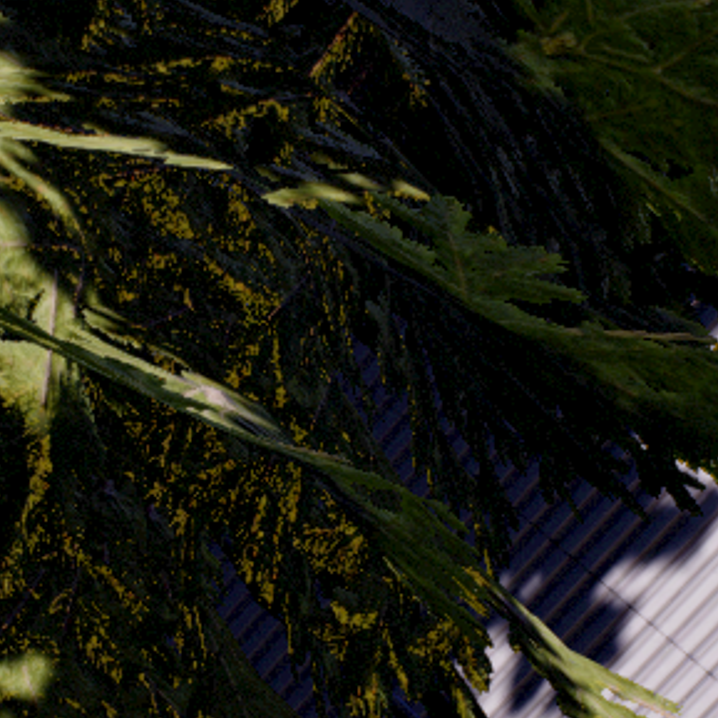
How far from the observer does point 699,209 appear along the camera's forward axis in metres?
3.11

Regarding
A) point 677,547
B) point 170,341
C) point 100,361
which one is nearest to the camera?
point 100,361

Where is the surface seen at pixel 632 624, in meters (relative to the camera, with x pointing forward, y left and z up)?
(6.07, -1.99, -2.01)

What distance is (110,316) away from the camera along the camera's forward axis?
291 cm

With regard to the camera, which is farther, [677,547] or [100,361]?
[677,547]

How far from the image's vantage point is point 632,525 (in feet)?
20.2

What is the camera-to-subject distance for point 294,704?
609 cm

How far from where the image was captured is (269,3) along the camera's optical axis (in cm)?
406

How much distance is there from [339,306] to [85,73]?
73.9 inches

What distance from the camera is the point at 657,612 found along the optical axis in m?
6.09

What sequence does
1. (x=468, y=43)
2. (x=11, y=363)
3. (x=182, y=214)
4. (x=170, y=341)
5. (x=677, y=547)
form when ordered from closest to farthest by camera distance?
1. (x=11, y=363)
2. (x=170, y=341)
3. (x=468, y=43)
4. (x=182, y=214)
5. (x=677, y=547)

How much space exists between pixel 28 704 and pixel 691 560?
4846 millimetres

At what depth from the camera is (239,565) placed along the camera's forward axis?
3.22 m

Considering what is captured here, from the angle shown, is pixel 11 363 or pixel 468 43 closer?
pixel 11 363

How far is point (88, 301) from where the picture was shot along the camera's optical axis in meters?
2.89

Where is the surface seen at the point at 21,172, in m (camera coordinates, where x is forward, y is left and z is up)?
(2.90, 1.27, 0.68)

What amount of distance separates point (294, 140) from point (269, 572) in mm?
1794

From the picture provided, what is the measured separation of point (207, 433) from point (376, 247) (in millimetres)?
1521

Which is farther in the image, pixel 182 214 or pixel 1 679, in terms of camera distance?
pixel 182 214

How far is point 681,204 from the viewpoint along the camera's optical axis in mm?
3173

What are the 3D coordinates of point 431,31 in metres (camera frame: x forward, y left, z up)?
(3.41, -0.25, 1.28)

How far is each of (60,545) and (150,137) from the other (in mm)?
1749

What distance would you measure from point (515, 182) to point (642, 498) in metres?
2.90
